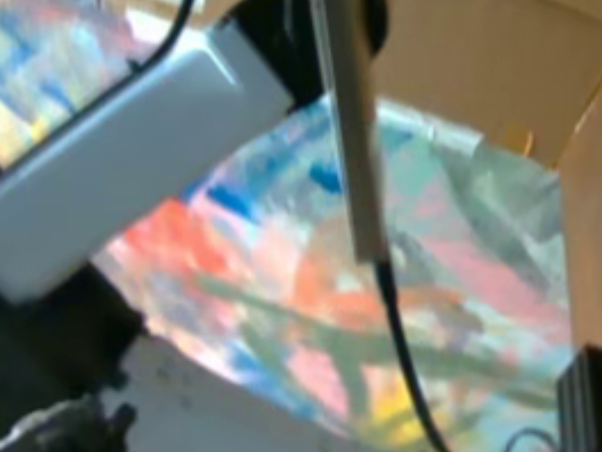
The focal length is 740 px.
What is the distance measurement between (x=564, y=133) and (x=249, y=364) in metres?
0.68

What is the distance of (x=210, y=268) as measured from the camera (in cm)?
117.5

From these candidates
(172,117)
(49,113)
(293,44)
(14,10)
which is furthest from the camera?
(49,113)

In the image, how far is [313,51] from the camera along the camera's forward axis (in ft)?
1.11

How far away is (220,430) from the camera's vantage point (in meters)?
0.44

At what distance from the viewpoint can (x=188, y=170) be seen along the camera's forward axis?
373 millimetres

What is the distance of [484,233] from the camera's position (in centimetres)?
102.0

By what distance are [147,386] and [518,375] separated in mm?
901

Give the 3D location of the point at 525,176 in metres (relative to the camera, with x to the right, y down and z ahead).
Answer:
(0.295, -0.063, 0.942)

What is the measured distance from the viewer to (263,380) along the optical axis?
1.33 m

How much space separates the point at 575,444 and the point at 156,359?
1.083 feet

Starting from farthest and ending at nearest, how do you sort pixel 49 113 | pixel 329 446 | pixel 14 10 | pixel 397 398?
1. pixel 397 398
2. pixel 49 113
3. pixel 14 10
4. pixel 329 446

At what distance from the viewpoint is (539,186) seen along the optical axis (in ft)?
3.10

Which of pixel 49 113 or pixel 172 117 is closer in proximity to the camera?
pixel 172 117

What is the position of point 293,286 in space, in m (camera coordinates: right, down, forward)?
(-0.006, 0.091, 1.169)

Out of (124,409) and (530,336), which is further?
(530,336)

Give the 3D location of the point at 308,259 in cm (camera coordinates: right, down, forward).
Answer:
(1.7, 4.8, 112.5)

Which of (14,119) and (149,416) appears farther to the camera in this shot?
(14,119)

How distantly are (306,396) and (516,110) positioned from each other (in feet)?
2.22

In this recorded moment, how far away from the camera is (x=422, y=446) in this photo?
4.495 ft

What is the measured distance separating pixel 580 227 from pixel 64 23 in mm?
675

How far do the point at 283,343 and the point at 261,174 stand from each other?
13.52 inches

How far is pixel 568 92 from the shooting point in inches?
33.14
